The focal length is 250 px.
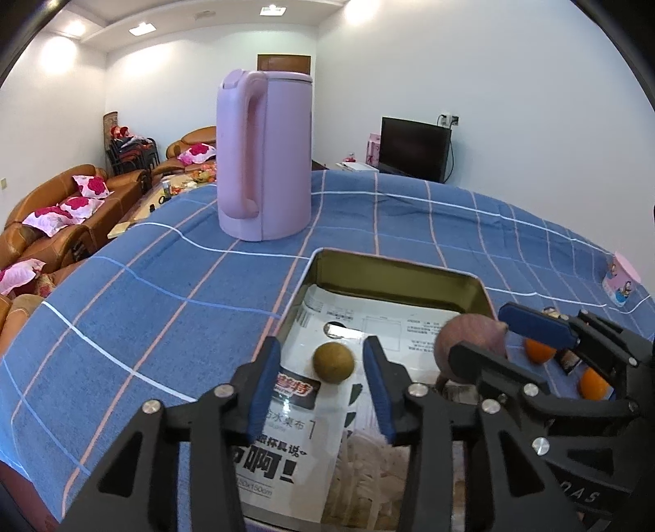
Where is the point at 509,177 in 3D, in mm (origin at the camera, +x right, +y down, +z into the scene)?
(1079, -581, 1032)

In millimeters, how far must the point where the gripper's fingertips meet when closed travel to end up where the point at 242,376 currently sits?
53

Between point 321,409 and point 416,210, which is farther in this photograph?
point 416,210

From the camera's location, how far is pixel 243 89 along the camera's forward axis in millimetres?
166

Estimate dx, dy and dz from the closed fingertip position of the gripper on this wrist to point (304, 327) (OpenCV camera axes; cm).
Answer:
(-1.2, 0.3, 6.1)

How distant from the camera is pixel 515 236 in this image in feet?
1.11

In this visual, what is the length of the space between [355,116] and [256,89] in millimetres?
2890

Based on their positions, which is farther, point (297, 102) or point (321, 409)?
point (297, 102)

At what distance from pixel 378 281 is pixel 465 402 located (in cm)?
12.8

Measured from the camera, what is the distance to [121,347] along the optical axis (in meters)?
0.15

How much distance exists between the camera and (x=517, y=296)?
0.792ft

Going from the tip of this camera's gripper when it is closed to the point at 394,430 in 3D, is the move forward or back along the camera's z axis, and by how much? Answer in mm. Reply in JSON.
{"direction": "back", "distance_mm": 67}

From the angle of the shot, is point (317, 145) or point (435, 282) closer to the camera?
point (435, 282)

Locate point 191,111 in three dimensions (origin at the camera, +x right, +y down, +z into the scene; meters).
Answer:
(-1.989, -2.606, 2.833)

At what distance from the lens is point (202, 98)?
9.148 ft

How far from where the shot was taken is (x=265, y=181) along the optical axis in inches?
10.65

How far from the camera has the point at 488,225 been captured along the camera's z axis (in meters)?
0.35

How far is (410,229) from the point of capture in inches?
13.81

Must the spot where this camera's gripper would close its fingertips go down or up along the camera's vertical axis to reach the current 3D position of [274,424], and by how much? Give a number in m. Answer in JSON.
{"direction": "down", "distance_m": 0.050}

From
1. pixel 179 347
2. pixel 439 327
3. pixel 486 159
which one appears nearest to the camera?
pixel 179 347

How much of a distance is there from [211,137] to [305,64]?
203.4 centimetres

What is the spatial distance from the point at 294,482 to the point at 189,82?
4.44 metres

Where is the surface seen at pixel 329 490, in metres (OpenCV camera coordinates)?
(0.005, 0.114, 0.100)

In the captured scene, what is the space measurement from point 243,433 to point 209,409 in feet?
0.04

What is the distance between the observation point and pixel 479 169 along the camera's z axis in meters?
1.22

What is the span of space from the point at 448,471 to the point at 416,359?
0.464 feet

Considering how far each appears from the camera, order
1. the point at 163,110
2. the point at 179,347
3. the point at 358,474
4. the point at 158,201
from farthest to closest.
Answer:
the point at 163,110 > the point at 158,201 > the point at 179,347 > the point at 358,474
